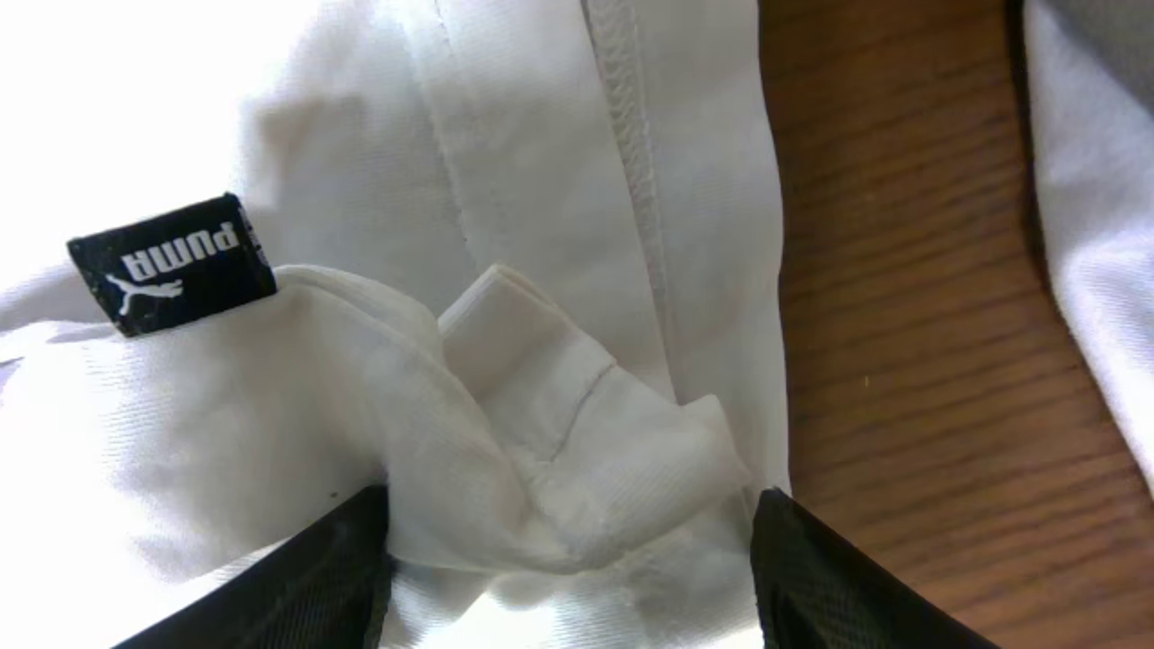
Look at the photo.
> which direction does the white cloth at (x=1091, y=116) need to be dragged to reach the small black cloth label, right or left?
Left.
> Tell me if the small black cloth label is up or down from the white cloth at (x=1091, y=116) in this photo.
Down.
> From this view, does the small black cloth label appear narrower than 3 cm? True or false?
True.
